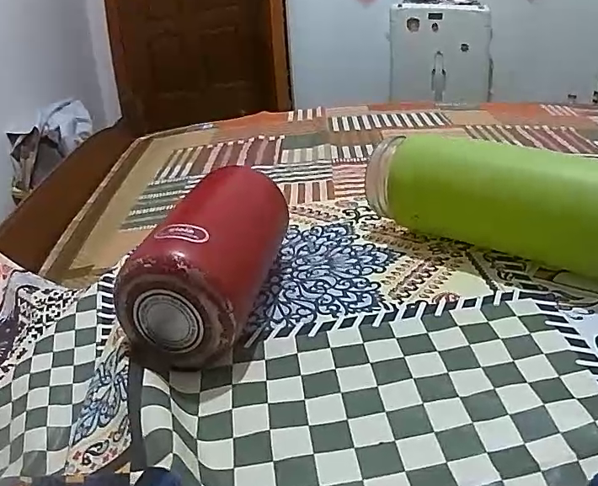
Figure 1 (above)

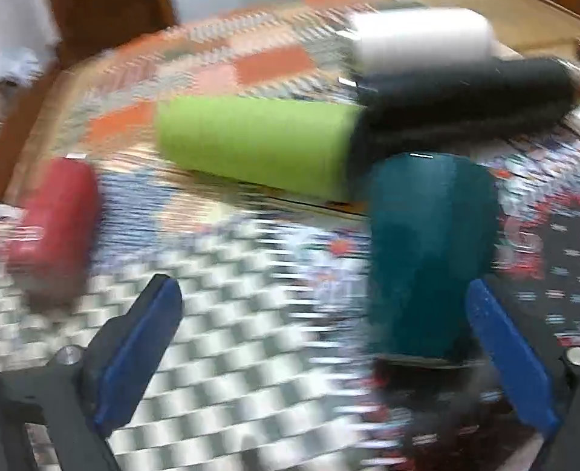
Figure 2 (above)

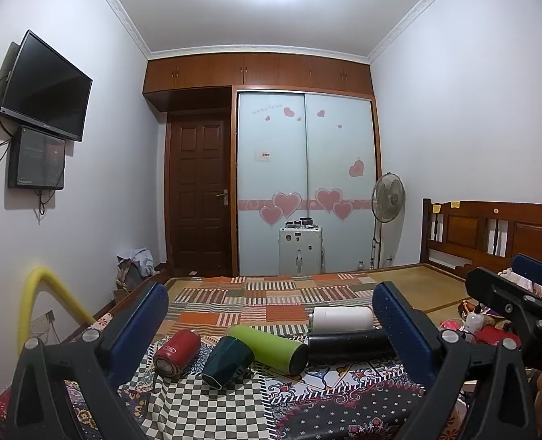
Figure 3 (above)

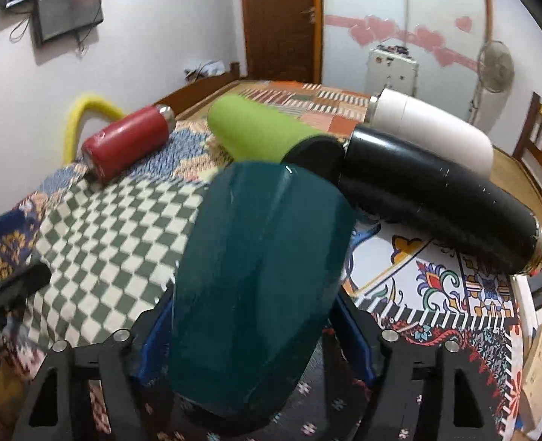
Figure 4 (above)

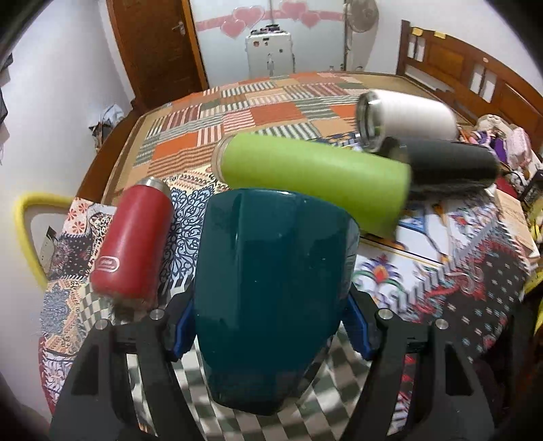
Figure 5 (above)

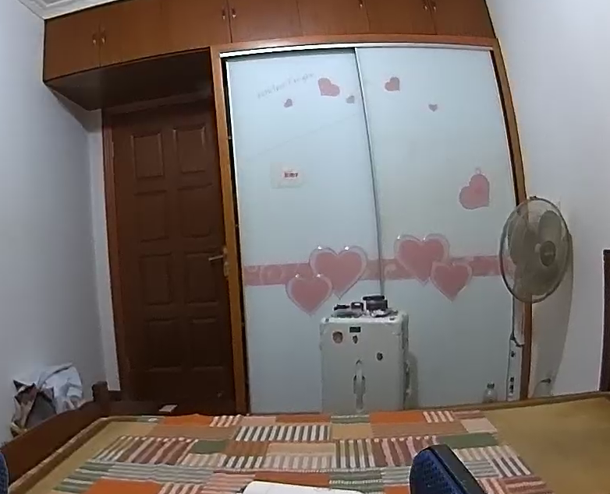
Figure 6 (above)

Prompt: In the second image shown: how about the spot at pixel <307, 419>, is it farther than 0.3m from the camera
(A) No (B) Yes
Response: (A) No

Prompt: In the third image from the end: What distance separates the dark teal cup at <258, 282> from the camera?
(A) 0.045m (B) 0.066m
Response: (B) 0.066m

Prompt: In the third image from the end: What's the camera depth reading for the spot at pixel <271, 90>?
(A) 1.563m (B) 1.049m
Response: (B) 1.049m

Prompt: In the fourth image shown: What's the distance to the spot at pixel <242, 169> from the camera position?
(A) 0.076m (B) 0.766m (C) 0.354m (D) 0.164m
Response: (A) 0.076m

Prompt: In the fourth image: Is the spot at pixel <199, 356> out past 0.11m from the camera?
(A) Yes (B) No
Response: (B) No

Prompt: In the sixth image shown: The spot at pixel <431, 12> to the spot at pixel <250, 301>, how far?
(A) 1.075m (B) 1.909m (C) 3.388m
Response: (B) 1.909m

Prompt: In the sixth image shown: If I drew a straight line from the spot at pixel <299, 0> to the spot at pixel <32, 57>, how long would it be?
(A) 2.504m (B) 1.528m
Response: (B) 1.528m

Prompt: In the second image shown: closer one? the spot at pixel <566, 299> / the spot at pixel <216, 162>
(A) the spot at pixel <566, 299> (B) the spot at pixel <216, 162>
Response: (A) the spot at pixel <566, 299>

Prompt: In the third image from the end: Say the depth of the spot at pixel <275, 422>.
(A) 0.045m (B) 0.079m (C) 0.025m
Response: (B) 0.079m

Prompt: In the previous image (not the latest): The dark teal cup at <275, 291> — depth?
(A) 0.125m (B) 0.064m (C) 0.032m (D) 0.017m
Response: (B) 0.064m

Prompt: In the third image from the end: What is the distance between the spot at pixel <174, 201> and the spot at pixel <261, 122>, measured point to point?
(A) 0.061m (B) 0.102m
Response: (B) 0.102m

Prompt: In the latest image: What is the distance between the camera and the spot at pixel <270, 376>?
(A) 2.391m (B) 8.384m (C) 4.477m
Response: (A) 2.391m

